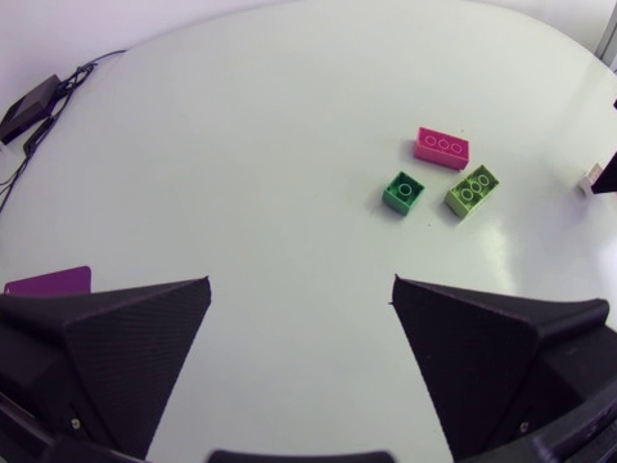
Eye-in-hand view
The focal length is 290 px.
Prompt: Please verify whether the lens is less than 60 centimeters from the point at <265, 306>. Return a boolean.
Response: True

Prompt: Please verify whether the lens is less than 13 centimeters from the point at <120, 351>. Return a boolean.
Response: True

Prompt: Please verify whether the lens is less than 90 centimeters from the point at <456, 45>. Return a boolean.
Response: True

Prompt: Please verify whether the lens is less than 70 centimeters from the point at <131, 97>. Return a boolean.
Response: True

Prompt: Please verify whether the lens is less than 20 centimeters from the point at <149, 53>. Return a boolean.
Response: False

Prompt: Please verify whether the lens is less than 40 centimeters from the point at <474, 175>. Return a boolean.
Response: True

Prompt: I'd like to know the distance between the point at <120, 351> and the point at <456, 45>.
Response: 60.8 centimeters.

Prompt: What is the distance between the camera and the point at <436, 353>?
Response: 7.9 centimeters.

